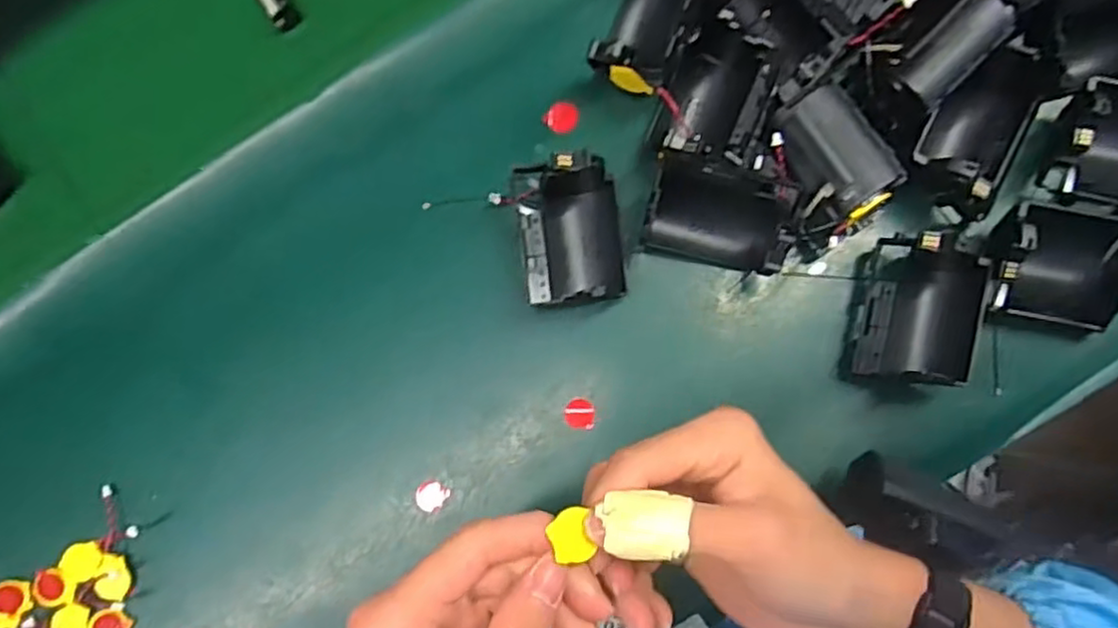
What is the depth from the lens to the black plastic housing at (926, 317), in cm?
35.5
